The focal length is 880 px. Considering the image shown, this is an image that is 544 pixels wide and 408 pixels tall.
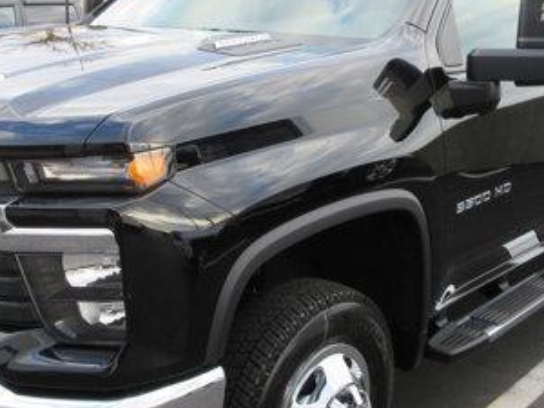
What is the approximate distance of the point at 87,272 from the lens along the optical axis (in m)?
2.06

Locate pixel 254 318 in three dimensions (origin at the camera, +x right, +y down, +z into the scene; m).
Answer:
(-0.05, 0.31, 2.40)

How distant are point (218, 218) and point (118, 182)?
0.26 meters

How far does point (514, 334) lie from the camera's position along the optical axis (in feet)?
14.4

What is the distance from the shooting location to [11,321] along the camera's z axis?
2135mm

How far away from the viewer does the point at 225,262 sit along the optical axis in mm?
2159

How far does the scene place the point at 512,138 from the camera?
329cm

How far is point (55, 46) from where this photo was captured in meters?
2.94

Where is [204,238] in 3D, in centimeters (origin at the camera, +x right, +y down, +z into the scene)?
(-16, 8, 210)

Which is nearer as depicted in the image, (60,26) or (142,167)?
(142,167)

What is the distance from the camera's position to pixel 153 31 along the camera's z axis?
331 cm

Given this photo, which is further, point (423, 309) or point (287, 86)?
point (423, 309)

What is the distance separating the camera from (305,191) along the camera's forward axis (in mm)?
2364

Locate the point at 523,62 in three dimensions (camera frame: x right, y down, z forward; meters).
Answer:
(0.77, -0.43, 2.70)

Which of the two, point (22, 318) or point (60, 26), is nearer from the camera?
point (22, 318)

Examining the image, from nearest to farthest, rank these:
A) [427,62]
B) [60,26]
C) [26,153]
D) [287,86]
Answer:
1. [26,153]
2. [287,86]
3. [427,62]
4. [60,26]

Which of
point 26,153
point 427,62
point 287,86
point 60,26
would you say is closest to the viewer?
point 26,153

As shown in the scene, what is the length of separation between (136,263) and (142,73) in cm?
67

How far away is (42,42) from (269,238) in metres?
1.29

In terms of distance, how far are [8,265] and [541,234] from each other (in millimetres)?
2450

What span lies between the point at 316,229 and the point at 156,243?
20.7 inches

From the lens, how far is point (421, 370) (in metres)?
3.96

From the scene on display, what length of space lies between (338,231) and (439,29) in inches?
32.5
